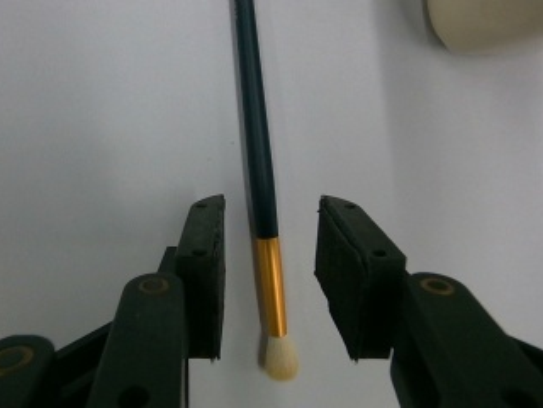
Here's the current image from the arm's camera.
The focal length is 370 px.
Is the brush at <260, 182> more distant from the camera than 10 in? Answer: no
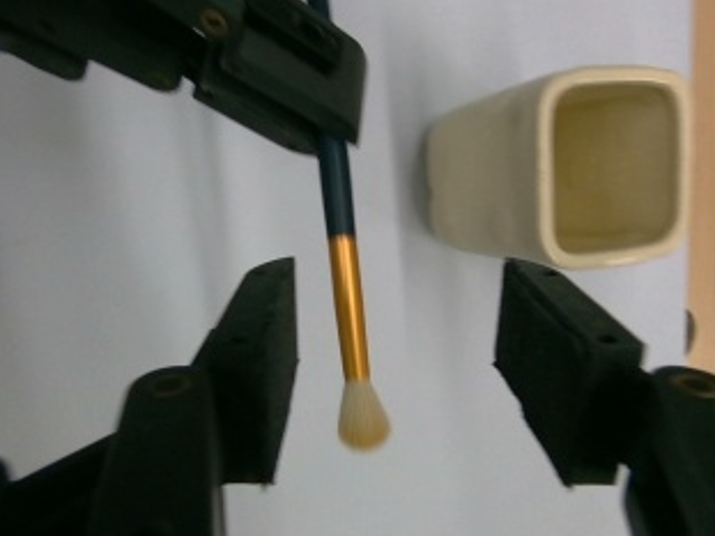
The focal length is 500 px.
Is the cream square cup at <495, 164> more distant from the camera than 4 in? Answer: yes
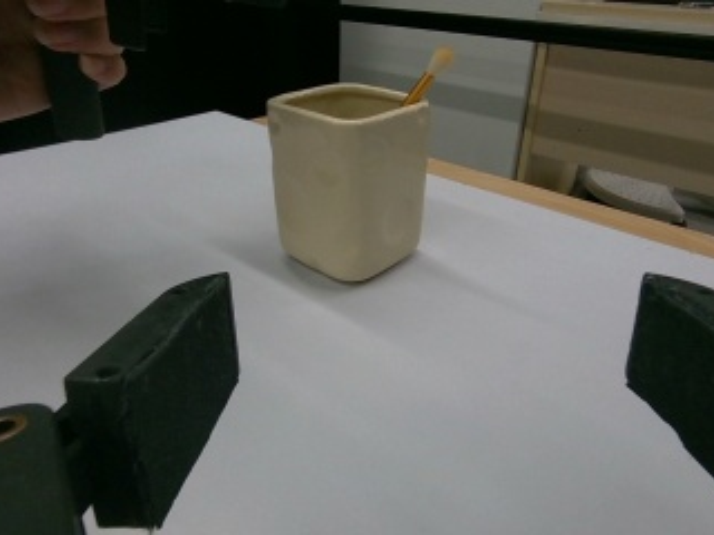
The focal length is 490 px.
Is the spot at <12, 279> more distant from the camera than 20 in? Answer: no
